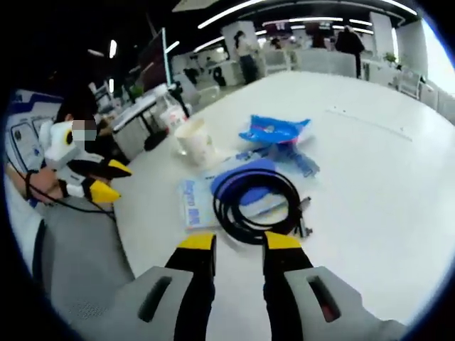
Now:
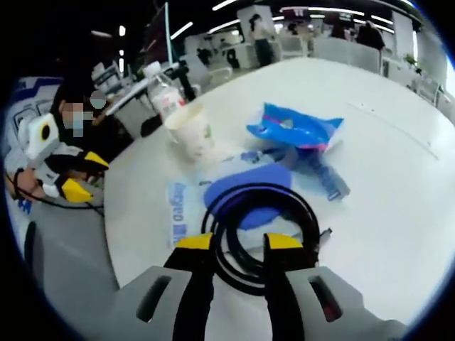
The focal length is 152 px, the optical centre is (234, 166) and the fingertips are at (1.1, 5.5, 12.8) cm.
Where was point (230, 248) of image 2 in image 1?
[236, 219]
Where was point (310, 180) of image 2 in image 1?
[288, 165]
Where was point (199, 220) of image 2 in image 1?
[208, 204]
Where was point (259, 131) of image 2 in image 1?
[249, 136]
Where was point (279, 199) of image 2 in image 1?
[267, 179]
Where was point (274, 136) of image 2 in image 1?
[260, 138]
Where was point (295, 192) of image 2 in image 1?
[280, 173]
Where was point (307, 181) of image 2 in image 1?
[286, 166]
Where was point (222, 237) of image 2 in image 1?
[227, 213]
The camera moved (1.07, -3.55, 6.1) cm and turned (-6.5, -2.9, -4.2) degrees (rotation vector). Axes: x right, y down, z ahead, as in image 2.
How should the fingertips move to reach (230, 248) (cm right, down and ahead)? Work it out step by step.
Match in image 1: (236, 219)
Lens distortion: too large to triangulate
Depth ≈ 12.9 cm
Right of the camera ≈ -0.4 cm
Down from the camera ≈ 7.8 cm
Offset = (right, down, depth) - fingertips = (-0.4, 7.8, 12.9) - (1.1, 5.5, 12.8) = (-1.5, 2.3, 0.1) cm
If I closed now, would that point be between the fingertips? no
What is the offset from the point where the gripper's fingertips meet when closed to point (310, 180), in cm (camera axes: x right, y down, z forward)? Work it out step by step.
Match in image 1: (288, 165)
Lens distortion: small
With the camera's turn undone = (288, 165) rotated by (6.5, 2.9, 4.2) degrees = (298, 152)
Parallax in y = 152 - 180 = -28 px
Pixels from centre = 152 - 166 = -14 px
Depth = (focal length * move down - pixels from centre * move ahead) / parallax = (152 * (-3.55) - (-14) * 6.1) / (-28) = (-539.6 - (-85.4)) / (-28) = -454.2 / (-28) = 16.2 cm
Right of the camera ≈ 8.9 cm
Down from the camera ≈ 1.6 cm
Offset = (right, down, depth) - fingertips = (8.9, 1.6, 16.2) - (1.1, 5.5, 12.8) = (7.8, -3.9, 3.4) cm
If I closed now, would that point be between the fingertips? no
